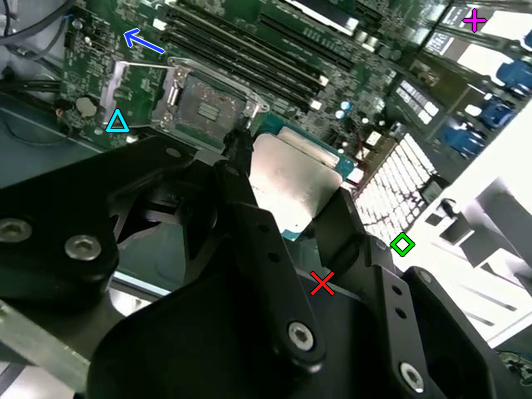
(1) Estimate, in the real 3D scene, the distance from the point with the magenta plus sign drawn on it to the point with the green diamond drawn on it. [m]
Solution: 0.205 m
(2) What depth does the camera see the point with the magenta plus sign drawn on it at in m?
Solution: 0.267 m
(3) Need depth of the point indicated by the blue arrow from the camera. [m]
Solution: 0.292 m
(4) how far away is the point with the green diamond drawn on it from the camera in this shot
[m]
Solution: 0.202 m
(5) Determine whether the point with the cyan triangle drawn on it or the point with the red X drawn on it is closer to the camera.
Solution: the point with the red X drawn on it
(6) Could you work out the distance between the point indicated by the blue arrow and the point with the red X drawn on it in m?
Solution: 0.297 m
